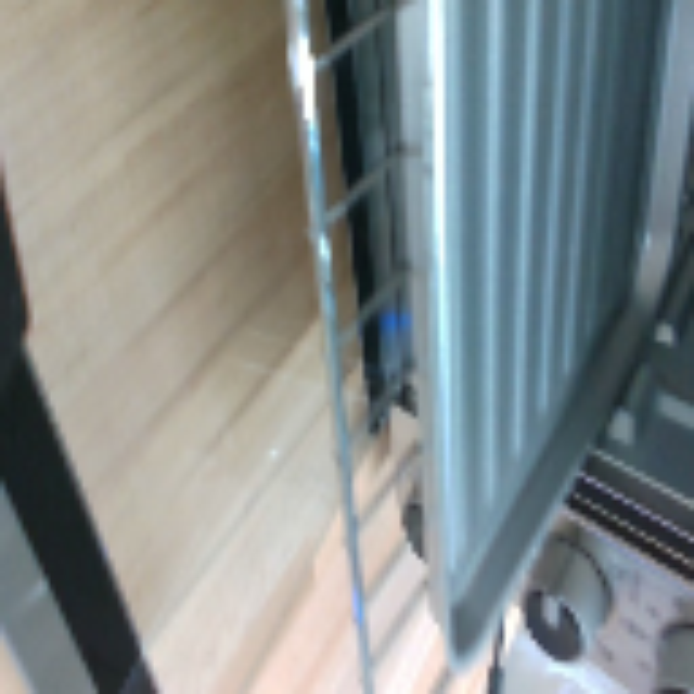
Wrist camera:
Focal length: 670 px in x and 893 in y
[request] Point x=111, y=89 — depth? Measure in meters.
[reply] ~0.195 meters
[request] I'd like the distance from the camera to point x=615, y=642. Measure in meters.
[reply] ~0.299 meters
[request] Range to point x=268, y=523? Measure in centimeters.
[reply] ~31.1 centimeters
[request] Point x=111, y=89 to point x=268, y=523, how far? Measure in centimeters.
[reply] ~16.8 centimeters
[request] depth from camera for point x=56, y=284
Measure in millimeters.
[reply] ~195 millimeters
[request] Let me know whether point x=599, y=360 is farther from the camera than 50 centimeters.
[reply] No
